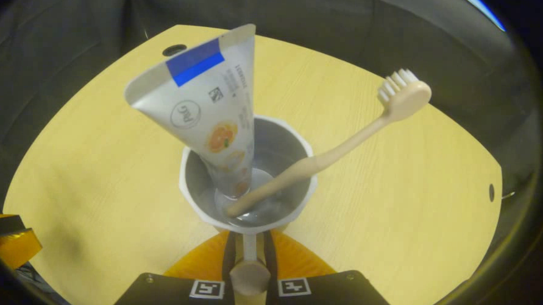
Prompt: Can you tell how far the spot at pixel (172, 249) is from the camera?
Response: 159 millimeters

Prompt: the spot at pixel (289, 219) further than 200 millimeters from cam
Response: No

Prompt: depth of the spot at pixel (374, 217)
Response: 202 millimeters

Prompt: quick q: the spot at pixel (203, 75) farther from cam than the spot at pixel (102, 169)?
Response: No

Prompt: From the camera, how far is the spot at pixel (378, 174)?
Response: 232 millimeters

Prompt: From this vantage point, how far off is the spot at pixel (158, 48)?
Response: 341 millimeters

